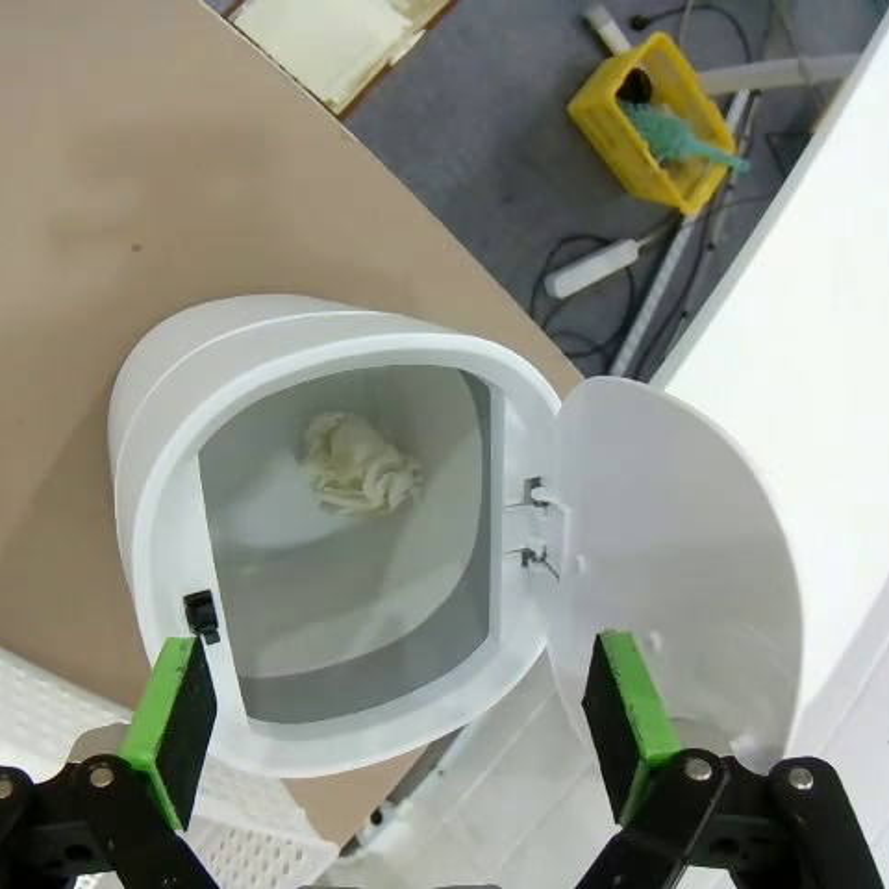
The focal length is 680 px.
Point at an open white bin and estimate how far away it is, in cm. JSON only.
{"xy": [154, 463], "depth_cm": 14.7}
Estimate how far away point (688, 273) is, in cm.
155.2
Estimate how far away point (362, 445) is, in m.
0.286
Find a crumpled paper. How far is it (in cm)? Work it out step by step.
Location: (360, 463)
Edge pixels: (305, 431), (398, 506)
Size in pixels = sqrt((398 - 305)^2 + (506 - 431)^2) = 119 px
True size: about 5.2 cm
Distance = focal length * true size / size in pixels = 680 * 5.2 / 119 = 29.7 cm
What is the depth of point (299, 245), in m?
0.277
